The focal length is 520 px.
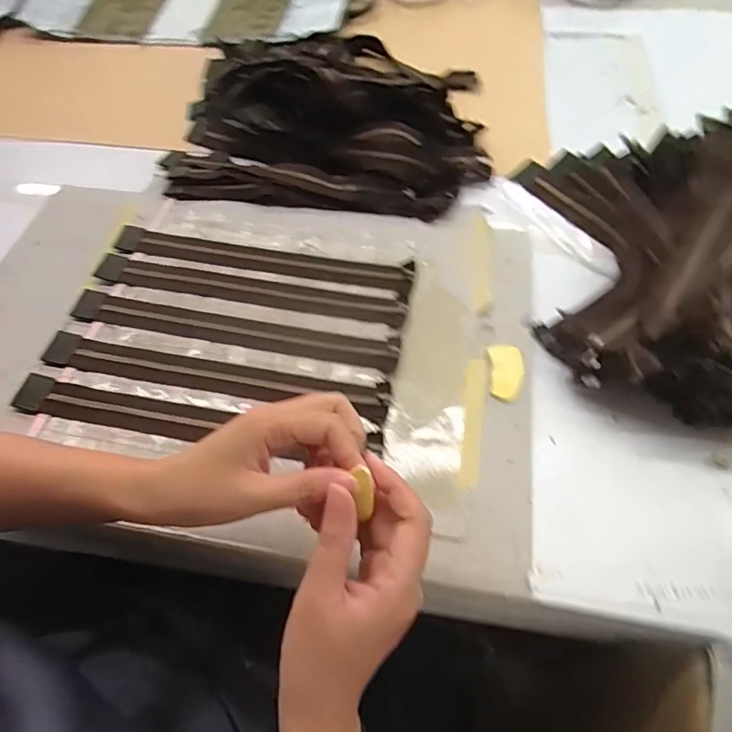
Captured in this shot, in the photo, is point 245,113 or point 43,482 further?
point 245,113

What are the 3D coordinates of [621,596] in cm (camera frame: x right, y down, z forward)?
(17.4, 15.8, 37.5)

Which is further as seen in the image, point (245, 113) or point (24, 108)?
point (24, 108)

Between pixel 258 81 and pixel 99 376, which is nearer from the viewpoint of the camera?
pixel 99 376

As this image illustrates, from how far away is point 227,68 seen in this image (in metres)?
0.646

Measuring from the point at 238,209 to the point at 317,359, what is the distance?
216 millimetres

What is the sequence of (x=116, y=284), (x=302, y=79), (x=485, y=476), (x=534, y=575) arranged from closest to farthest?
(x=534, y=575), (x=485, y=476), (x=116, y=284), (x=302, y=79)

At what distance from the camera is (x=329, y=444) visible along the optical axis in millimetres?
300

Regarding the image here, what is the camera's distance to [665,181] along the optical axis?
0.551 meters

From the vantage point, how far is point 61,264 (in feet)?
1.680

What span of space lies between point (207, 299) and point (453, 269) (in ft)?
0.809

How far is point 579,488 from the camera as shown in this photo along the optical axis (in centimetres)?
41.8

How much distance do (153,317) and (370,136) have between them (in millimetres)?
307

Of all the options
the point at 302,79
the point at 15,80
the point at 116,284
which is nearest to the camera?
the point at 116,284

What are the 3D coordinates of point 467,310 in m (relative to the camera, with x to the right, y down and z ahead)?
(0.096, -0.054, 0.507)

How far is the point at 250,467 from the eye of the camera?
292mm

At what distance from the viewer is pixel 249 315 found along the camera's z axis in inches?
19.73

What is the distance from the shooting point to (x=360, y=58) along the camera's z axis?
28.82 inches

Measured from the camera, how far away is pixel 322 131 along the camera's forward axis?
58.8cm

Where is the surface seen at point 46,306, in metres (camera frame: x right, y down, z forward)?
(-0.309, -0.057, 0.484)

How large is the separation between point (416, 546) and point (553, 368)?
24.9 centimetres

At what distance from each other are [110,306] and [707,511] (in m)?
0.536

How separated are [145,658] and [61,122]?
77.0 cm
